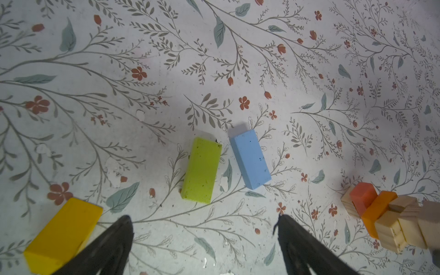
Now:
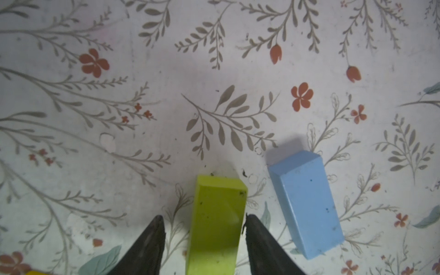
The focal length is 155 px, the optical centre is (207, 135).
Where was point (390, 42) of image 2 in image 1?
[282, 83]
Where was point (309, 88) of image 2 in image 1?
[247, 99]
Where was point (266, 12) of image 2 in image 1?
[225, 62]
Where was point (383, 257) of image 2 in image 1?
[299, 201]
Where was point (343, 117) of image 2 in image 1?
[265, 115]
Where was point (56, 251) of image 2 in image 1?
[94, 183]
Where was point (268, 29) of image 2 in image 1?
[226, 70]
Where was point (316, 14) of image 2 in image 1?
[247, 66]
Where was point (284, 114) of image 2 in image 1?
[236, 110]
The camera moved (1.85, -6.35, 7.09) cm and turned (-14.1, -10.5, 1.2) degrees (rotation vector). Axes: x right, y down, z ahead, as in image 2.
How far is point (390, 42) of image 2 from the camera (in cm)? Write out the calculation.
Same point in image 1: (282, 83)
Lens distortion: small, but non-square pixels can throw off triangulation
Depth by eye ≈ 10.4 cm
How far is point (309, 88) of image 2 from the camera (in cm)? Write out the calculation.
Same point in image 1: (247, 99)
Lens distortion: small
Corrected for the turn = (247, 99) rotated by (14.1, 10.5, -1.2) degrees = (284, 50)
Shift in y = 50 - 88 = -38 px
Pixels from centre = 50 - 135 = -85 px
Depth = (focal length * move down - pixels from centre * move ahead) / shift = (155 * (-6.35) - (-85) * 7.09) / (-38) = (-984.25 - (-602.65)) / (-38) = -381.6 / (-38) = 10.0 cm
